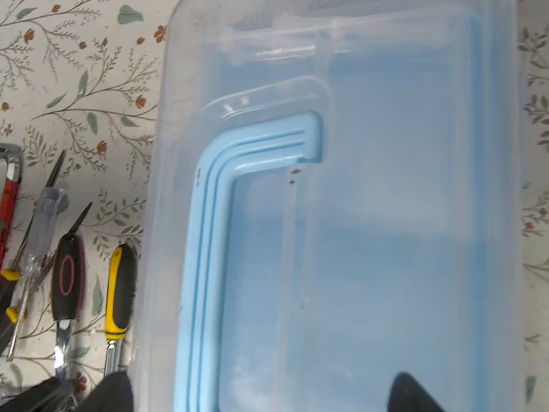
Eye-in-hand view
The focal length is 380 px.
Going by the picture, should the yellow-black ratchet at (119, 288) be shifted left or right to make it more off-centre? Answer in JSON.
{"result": "left"}
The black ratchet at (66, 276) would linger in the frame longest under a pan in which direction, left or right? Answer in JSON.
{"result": "left"}
